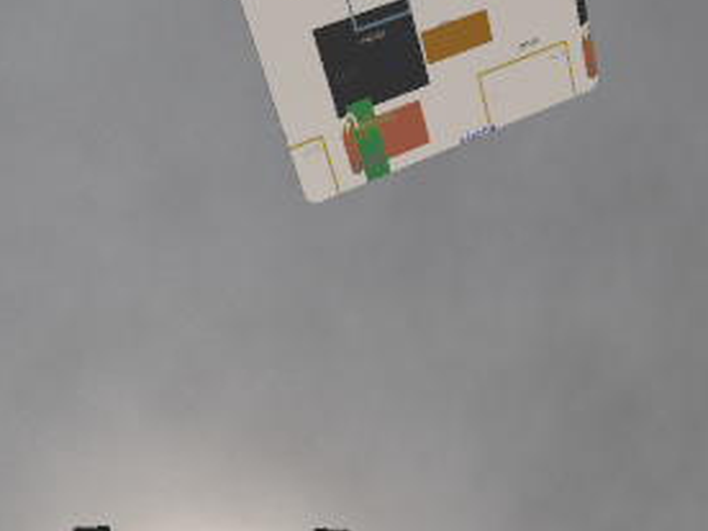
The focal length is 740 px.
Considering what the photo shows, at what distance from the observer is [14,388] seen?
0.153 meters

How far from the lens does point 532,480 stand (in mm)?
216

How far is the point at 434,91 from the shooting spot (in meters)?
0.184

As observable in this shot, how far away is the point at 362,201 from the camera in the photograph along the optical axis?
0.181 metres

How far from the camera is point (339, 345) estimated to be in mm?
184

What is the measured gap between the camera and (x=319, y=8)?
0.555ft

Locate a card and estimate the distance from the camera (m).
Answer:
[419,26], 0.180 m
